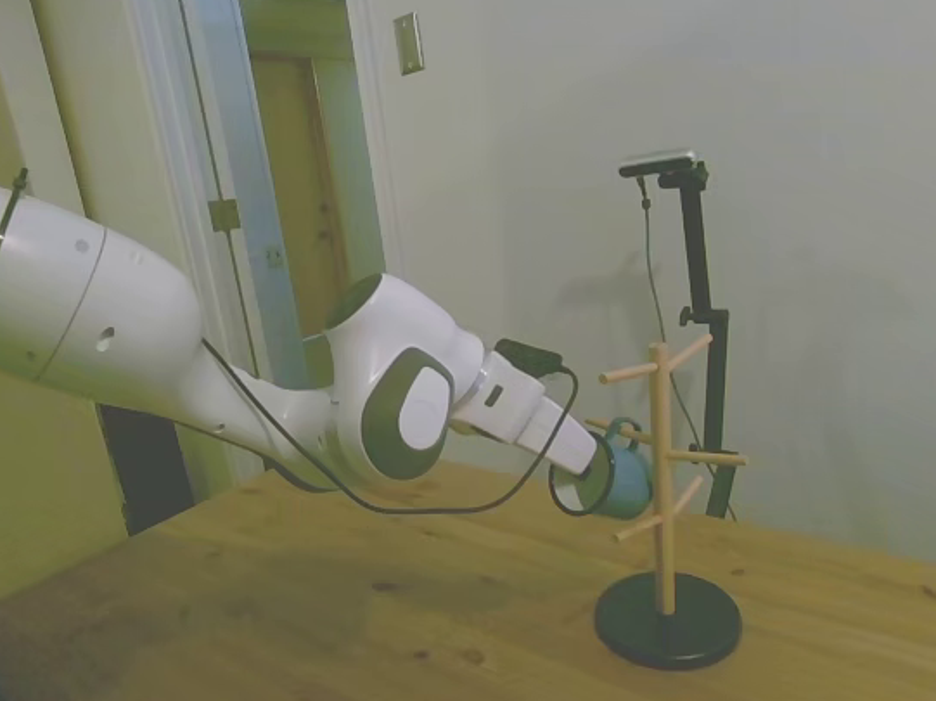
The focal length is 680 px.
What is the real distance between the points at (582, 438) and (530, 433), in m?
0.051
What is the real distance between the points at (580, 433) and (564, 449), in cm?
2.1
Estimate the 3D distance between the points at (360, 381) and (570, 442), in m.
0.199
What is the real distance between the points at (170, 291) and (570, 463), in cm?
36.7
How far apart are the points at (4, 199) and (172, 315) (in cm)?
11.3
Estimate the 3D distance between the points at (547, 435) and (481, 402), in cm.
6.6
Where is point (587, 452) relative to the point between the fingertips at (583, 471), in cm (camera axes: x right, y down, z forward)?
-2.6, -4.0, -14.0
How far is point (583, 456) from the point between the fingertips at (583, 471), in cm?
14.9
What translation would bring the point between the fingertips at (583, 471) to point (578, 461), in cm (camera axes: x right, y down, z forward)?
-3.5, -3.3, -14.3
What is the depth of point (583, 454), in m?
0.621
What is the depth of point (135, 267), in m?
0.433
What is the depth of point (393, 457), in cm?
54.3
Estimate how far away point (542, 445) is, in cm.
60.4
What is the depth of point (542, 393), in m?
0.604
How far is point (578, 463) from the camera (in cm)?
62.0
